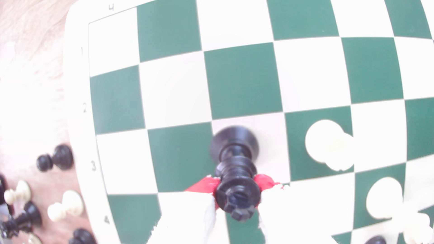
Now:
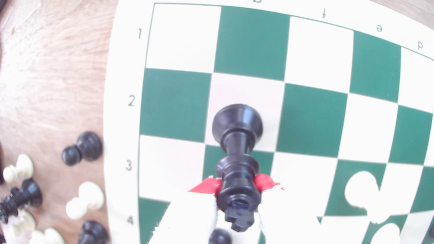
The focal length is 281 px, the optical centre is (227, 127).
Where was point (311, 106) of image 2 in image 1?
[236, 66]
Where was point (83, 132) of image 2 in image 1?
[57, 146]
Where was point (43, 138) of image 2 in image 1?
[32, 161]
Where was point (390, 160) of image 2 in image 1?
[353, 102]
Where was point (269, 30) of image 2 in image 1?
[179, 11]
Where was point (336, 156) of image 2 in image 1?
[280, 110]
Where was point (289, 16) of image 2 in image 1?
out of view
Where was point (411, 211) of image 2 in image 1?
[409, 158]
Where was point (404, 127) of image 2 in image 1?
[358, 60]
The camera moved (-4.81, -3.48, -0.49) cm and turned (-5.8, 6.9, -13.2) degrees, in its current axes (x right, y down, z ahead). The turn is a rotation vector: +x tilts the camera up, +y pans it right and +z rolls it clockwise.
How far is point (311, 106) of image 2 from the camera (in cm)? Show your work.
Match in image 1: (236, 66)
Lens distortion: small
Without the rotation = (236, 66) rotated by (5.8, -6.9, 13.2) degrees = (220, 36)
Shift in x = 220 - 311 = -91 px
Pixels from centre = 220 - 227 = -7 px
Depth = (focal length * move right - pixels from centre * move ahead) / shift = (281 * (-4.81) - (-7) * (-0.49)) / (-91) = (-1351.61 - 3.43) / (-91) = -1355.04 / (-91) = 14.9 cm
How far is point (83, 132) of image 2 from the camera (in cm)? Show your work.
Match in image 1: (57, 146)
Lens distortion: too large to triangulate
Estimated depth ≈ 14.7 cm
